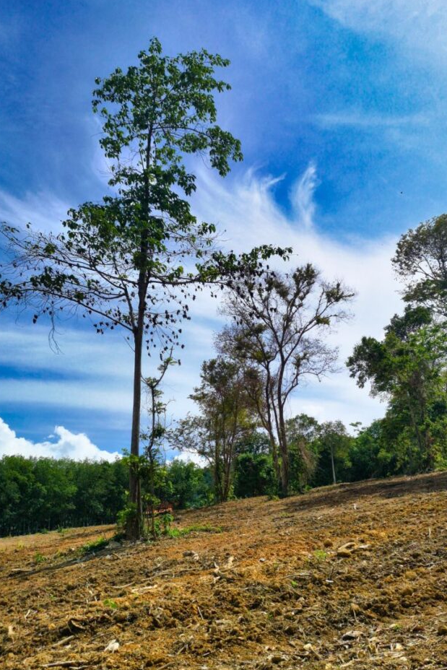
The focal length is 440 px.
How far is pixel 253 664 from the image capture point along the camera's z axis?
290 centimetres

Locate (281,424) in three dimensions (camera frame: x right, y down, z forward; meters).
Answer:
(2.55, 3.94, 19.27)

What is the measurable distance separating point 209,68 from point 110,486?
55.9 meters

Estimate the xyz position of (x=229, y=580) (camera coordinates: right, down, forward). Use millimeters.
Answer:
(70, 2655, 4695)

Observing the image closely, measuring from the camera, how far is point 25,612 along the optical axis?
4.84 m

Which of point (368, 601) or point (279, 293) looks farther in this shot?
point (279, 293)

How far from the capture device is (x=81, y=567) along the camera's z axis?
702cm

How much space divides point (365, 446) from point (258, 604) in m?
46.1

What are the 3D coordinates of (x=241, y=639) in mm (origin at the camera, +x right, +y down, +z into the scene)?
(137, 2316, 3301)

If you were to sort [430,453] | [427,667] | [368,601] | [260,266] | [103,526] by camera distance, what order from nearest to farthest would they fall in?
[427,667] < [368,601] < [260,266] < [103,526] < [430,453]

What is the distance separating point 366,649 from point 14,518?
56281 mm

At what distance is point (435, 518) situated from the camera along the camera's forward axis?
21.3 feet

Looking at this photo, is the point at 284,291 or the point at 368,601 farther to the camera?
the point at 284,291

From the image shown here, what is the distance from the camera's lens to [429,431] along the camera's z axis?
22034 millimetres

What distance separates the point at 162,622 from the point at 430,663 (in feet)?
7.06

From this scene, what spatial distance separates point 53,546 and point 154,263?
753 cm

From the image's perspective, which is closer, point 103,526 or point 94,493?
point 103,526

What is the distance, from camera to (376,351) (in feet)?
75.9

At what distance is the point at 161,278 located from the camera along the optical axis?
1059cm

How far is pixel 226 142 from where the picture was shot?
11.8m

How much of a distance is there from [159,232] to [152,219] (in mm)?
660

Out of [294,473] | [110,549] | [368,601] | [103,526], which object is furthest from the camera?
[294,473]

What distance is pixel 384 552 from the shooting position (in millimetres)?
5047
